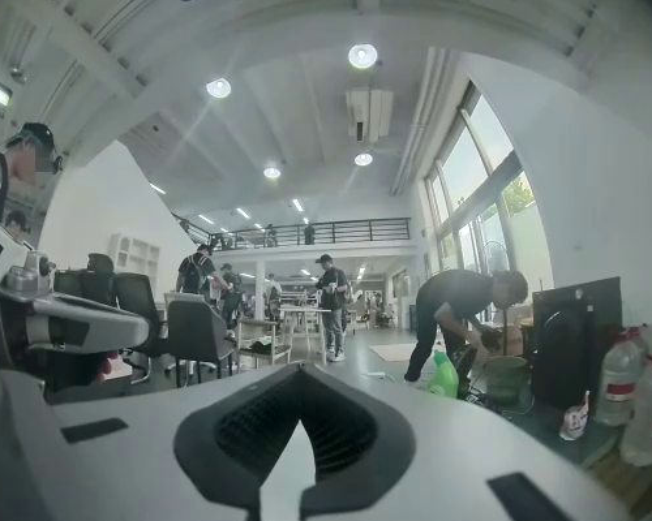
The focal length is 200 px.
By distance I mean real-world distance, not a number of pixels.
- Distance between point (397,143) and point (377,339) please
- 5.17 m
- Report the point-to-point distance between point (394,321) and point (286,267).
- 4.20 m
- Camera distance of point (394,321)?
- 6.54 m
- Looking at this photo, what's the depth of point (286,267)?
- 6.73 m
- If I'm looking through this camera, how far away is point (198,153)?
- 5.07 m
